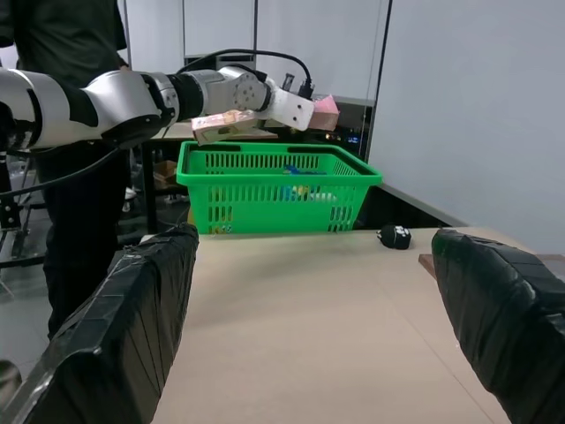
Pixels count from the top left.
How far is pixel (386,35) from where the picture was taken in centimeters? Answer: 119.1 cm.
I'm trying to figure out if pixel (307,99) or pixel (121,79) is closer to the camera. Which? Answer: Pixel (121,79).
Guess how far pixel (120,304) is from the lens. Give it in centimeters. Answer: 6.0 cm.
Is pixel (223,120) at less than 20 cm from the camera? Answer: No.
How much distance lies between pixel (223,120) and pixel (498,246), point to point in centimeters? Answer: 50.8 cm.
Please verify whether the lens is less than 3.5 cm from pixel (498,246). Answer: No.
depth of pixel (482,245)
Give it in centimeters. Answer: 8.1 cm.
